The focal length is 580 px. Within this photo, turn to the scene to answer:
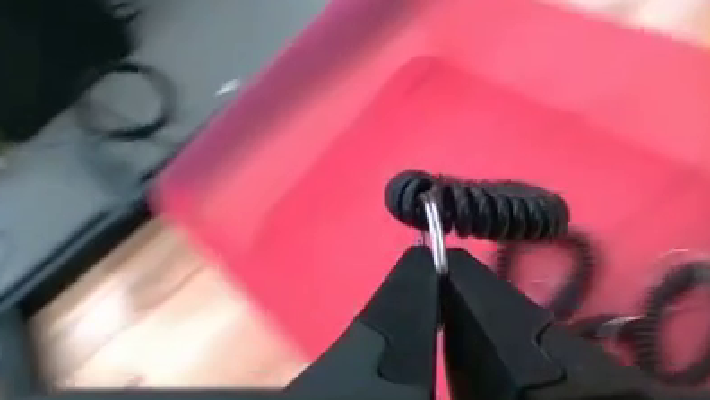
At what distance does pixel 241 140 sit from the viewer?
0.331 metres

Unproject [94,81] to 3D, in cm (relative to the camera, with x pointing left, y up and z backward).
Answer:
(101.6, 46.4, -229.9)

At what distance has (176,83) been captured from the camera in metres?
2.094

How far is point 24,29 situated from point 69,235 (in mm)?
2082

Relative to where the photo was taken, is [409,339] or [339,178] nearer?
[409,339]

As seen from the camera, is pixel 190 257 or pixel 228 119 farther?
pixel 190 257

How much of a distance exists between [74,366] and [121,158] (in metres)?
1.744

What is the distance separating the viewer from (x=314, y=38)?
32.4 cm

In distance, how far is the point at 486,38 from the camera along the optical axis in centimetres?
31.6

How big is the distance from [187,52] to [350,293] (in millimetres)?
2042

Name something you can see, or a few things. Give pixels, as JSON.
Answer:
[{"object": "black keychain", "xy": [481, 205]}]

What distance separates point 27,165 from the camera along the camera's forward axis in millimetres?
2179

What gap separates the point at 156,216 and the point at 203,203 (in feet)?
0.258

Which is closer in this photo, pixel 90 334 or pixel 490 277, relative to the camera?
pixel 490 277

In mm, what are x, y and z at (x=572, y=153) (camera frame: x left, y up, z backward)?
(-112, 24, -292)

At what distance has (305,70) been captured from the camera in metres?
0.330

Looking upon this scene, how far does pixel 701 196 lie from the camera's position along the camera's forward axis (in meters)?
0.253

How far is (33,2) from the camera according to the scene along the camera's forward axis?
2.096 m
